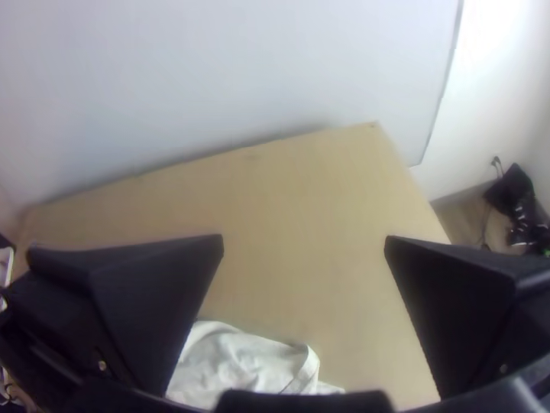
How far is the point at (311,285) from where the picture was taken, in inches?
Around 15.7 inches.

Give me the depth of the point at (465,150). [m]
It's about 0.911 meters away.

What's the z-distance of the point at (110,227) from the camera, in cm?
It's roughly 53.3 centimeters from the lens.

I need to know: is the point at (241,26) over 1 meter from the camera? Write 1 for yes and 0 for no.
0

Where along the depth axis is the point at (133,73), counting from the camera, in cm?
The camera is 49.7 centimeters from the point at (133,73).

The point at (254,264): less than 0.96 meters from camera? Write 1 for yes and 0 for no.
1

